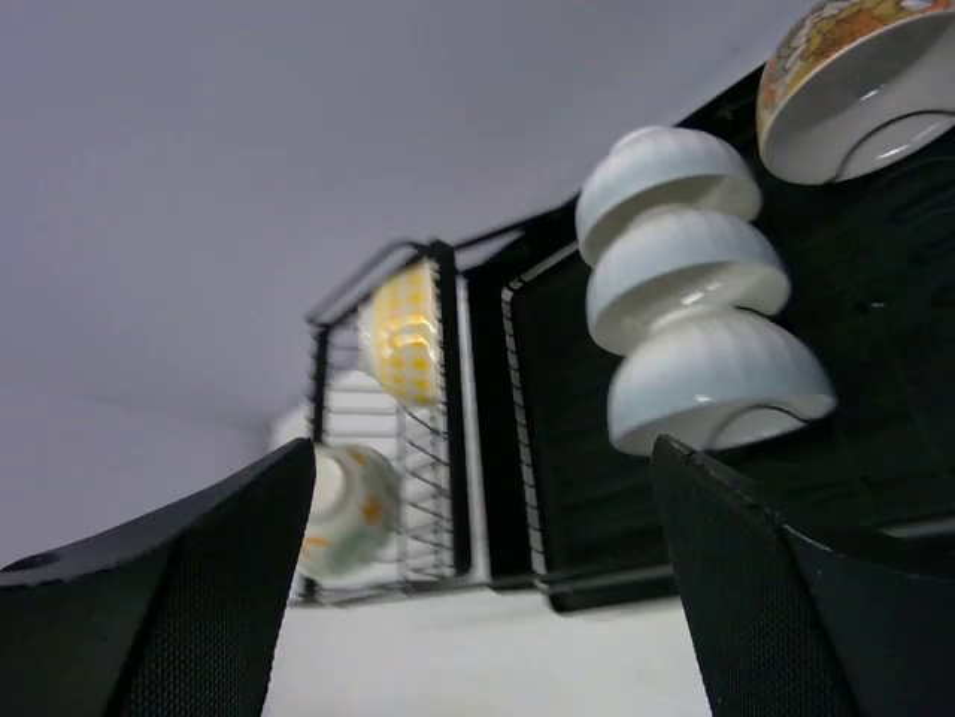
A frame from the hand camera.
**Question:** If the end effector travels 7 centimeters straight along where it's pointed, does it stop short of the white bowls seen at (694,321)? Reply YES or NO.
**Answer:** YES

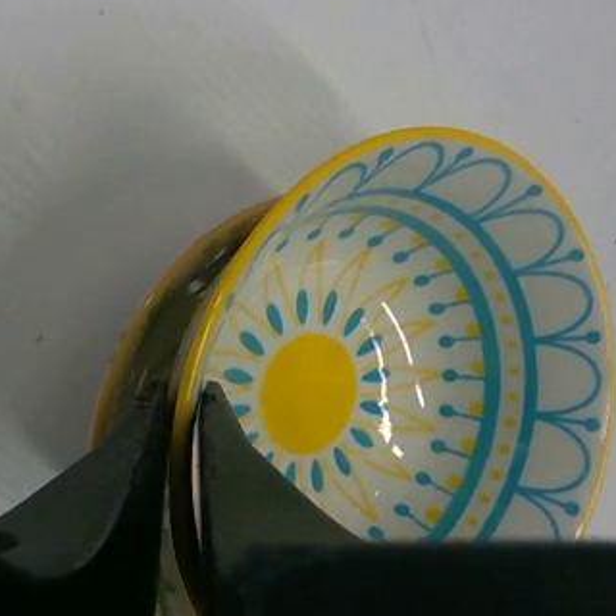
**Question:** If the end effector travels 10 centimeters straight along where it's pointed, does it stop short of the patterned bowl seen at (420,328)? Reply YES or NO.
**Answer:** NO

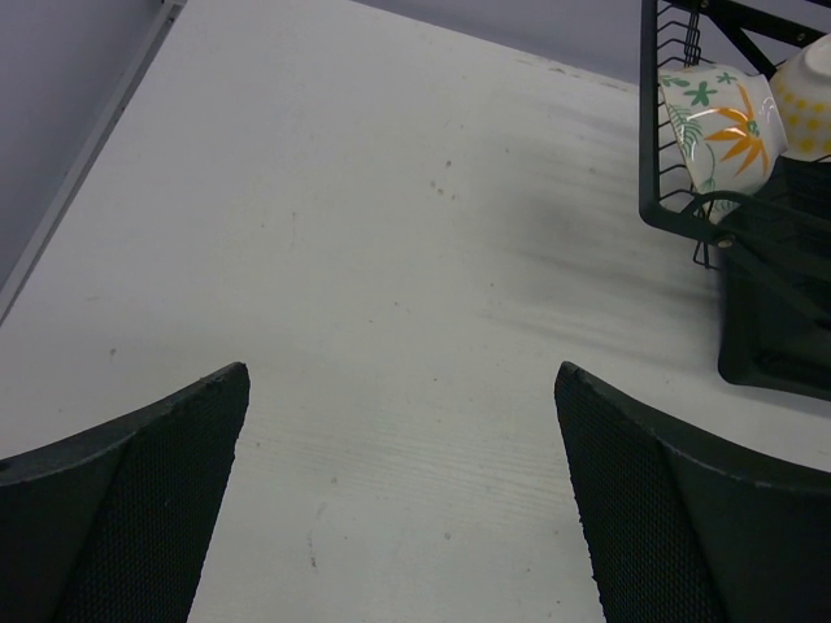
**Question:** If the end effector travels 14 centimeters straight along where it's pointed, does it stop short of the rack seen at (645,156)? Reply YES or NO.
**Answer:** YES

